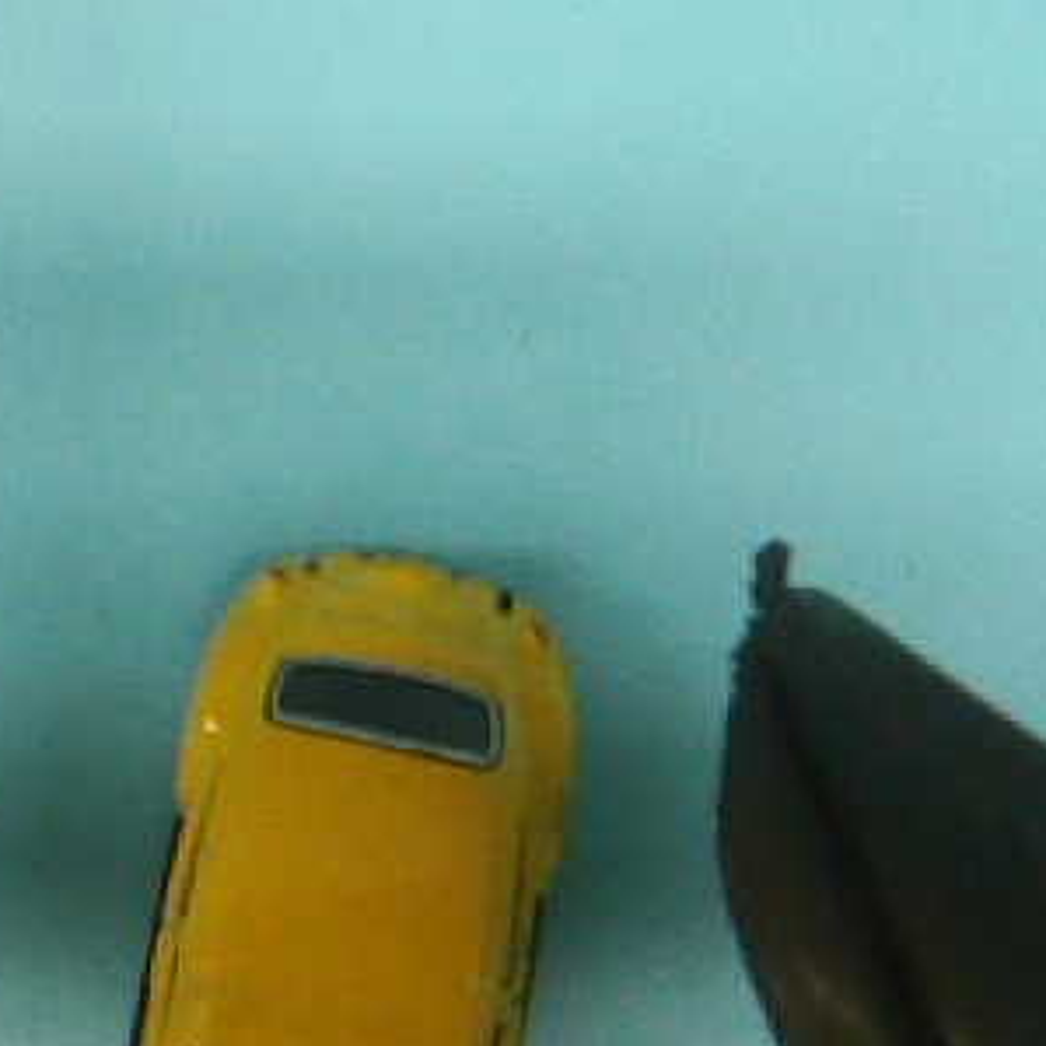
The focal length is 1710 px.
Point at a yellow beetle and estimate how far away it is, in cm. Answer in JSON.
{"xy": [379, 743], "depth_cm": 18.8}
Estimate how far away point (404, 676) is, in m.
0.194
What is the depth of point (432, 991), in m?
0.176
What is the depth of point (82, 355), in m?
0.240
